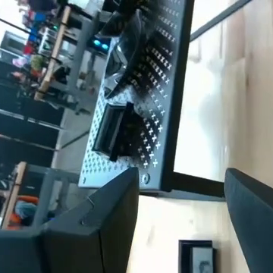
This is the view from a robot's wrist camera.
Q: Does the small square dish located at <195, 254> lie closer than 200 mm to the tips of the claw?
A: no
